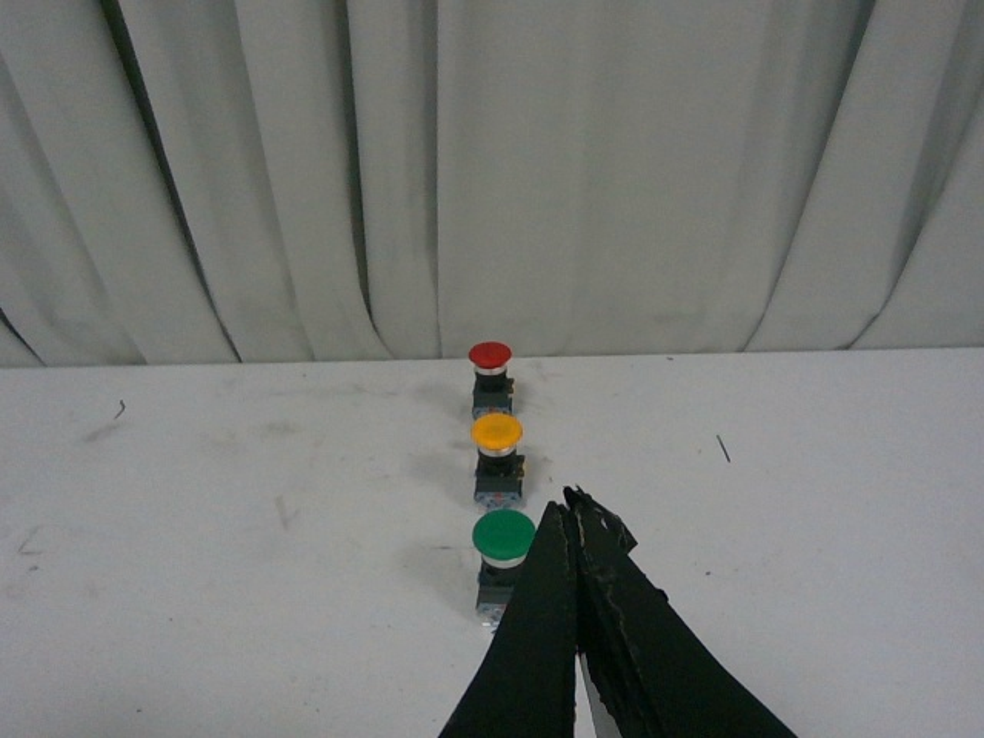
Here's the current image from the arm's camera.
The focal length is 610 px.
1. what is distance between the red-capped button at pixel (489,354) and the yellow button at pixel (497,431)
11.3cm
2. The yellow button at pixel (497,431) or the red-capped button at pixel (489,354): which one is farther away from the camera?
the red-capped button
3. 1cm of clearance, enough for the yellow button at pixel (497,431)?
no
